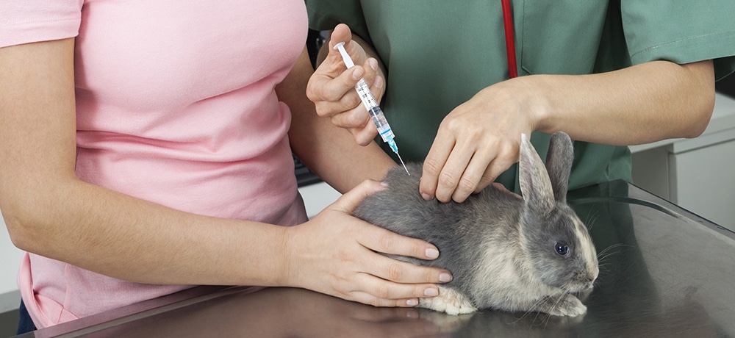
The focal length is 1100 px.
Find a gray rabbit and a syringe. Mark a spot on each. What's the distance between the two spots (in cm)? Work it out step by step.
Gray rabbit: at (497, 237), depth ≈ 107.6 cm
Syringe: at (371, 106), depth ≈ 112.2 cm
Difference across the image ≈ 18.0 cm
Depth difference = 112.2 − 107.6 = 4.6 cm
Distance = √(difference across the image² + depth difference²) = √(18.0² + 4.6²) = 18.6 cm
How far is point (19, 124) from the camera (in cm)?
96.1
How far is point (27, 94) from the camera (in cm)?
95.5
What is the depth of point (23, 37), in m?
0.944
